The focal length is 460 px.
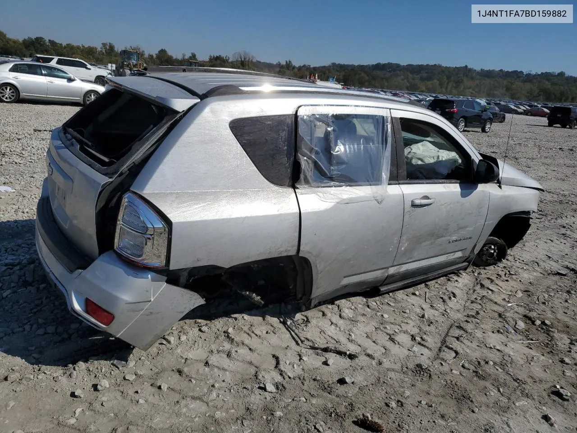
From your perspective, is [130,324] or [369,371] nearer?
[130,324]

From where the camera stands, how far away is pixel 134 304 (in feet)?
8.27

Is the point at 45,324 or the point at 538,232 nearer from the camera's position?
the point at 45,324

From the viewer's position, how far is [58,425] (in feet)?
7.77

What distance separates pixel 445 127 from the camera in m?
3.92

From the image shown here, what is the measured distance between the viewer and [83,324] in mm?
3213

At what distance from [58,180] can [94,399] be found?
4.56ft

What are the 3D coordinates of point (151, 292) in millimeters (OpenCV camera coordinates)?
(-760, 422, 2555)

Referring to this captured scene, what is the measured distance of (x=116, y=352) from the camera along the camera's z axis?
298 cm

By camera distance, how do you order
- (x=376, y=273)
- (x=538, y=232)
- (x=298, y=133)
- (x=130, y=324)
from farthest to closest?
(x=538, y=232) → (x=376, y=273) → (x=298, y=133) → (x=130, y=324)

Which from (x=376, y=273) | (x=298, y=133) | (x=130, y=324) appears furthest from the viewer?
(x=376, y=273)

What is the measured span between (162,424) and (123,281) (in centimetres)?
79

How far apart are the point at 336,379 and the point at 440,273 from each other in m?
1.74

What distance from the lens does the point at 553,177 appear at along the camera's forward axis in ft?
36.7

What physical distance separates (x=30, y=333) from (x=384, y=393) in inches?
92.6

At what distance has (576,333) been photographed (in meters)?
3.81

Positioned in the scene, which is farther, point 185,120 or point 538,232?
point 538,232

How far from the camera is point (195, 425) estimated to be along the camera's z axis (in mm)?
2471

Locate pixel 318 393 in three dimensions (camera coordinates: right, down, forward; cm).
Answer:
(18, 109, 282)

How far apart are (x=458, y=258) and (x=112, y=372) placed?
3.10 m

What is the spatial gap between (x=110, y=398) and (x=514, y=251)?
480 centimetres

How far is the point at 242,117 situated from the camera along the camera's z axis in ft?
9.24

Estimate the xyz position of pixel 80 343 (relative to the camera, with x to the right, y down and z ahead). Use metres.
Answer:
(-1.37, 0.83, 3.02)
